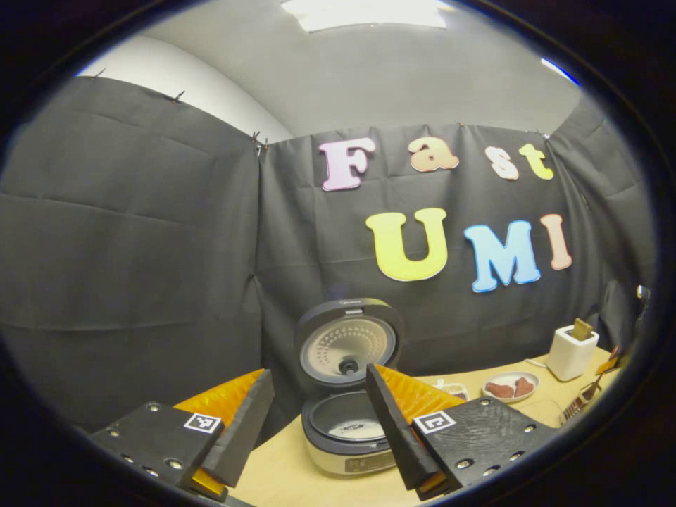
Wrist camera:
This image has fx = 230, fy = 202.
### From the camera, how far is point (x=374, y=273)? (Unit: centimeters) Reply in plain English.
Point (x=374, y=273) has a depth from the camera of 89.5 cm.

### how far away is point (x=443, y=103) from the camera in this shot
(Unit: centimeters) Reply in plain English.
Point (x=443, y=103) lies at roughly 175.6 cm from the camera.

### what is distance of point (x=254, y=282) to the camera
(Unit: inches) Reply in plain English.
Seen from the camera, point (x=254, y=282) lies at a depth of 40.2 in.

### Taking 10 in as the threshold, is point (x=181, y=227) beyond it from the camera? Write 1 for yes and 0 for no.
1

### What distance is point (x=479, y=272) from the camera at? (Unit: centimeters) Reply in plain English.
From the lens, point (x=479, y=272) is about 79.2 cm away.

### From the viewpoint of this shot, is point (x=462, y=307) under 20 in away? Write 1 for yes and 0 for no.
0

